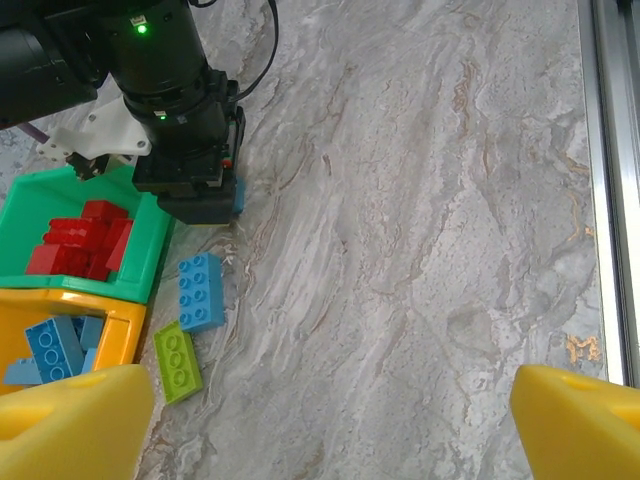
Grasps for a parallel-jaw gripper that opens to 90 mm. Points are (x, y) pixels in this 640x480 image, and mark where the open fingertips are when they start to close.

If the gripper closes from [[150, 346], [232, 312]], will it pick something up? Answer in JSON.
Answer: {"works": true}

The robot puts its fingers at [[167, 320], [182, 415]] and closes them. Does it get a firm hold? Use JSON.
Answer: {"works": true}

